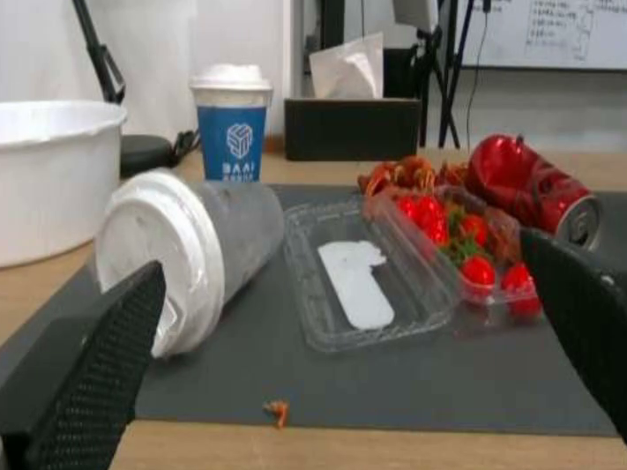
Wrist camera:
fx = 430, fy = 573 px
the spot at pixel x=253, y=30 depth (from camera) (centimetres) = 73.4
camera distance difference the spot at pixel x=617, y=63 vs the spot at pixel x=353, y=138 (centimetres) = 171.8
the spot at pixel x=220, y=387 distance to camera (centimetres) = 25.6
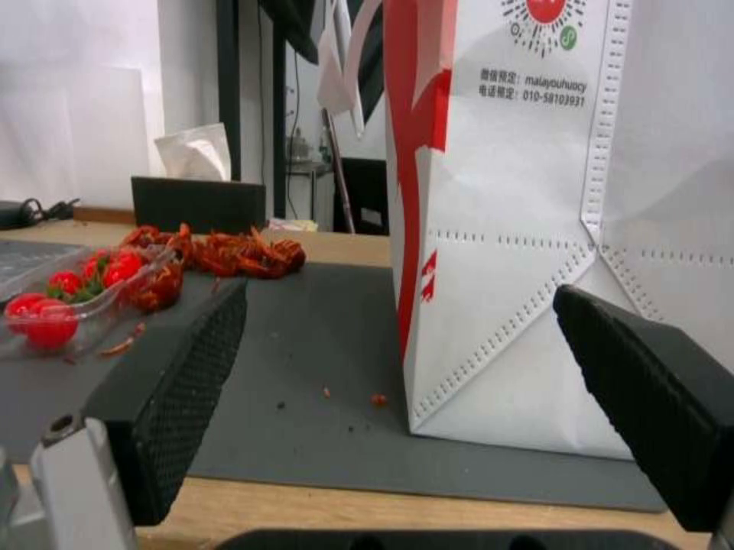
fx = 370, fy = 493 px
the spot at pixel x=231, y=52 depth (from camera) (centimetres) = 88.4
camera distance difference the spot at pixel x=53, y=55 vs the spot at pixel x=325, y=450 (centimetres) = 53.9
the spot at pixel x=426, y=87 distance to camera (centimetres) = 21.2
